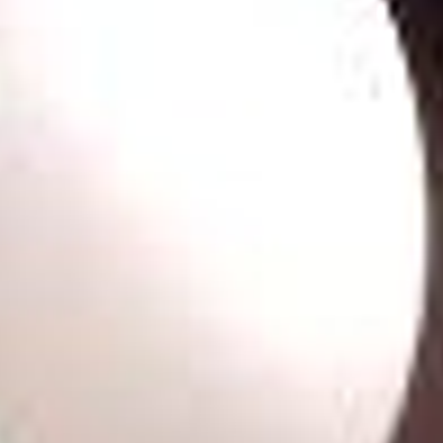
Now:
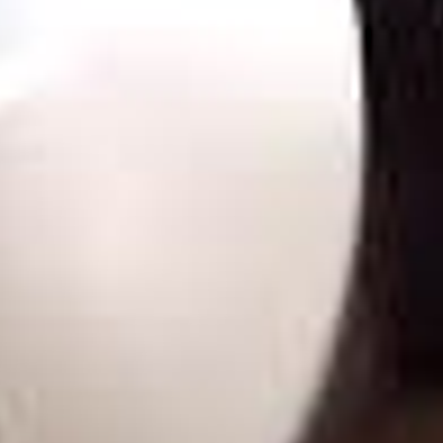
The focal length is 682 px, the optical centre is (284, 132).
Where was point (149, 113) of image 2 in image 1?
[169, 141]
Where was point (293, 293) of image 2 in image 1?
[361, 293]
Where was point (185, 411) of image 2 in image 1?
[249, 416]
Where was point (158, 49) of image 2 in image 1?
[169, 83]
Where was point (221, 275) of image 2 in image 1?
[272, 283]
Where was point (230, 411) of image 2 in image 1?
[301, 414]
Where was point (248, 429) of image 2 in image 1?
[326, 431]
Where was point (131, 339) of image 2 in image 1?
[180, 350]
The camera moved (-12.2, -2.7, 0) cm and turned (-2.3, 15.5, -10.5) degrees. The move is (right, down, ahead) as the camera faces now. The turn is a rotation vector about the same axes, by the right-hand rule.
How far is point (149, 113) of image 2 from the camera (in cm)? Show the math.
Same point in image 1: (169, 141)
Lens distortion: small
Without the rotation = (169, 141) rotated by (2.3, -15.5, 10.5) degrees = (-31, 72)
Parallax in x = -31 - 149 = -180 px
Pixels from centre = -31 - 284 = -315 px
Depth = (focal length · move right - pixels from centre · move ahead) / parallax = (682 · (-12.2) - (-315) · 0) / (-180) = (-8320.4 - 0) / (-180) = -8320.4 / (-180) = 46.2 cm
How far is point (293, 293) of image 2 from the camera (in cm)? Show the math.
Same point in image 1: (361, 293)
Lens distortion: small
Without the rotation = (361, 293) rotated by (2.3, -15.5, 10.5) degrees = (148, 260)
Parallax in x = 148 - 293 = -145 px
Pixels from centre = 148 - 284 = -136 px
Depth = (focal length · move right - pixels from centre · move ahead) / parallax = (682 · (-12.2) - (-136) · 0) / (-145) = (-8320.4 - 0) / (-145) = -8320.4 / (-145) = 57.4 cm
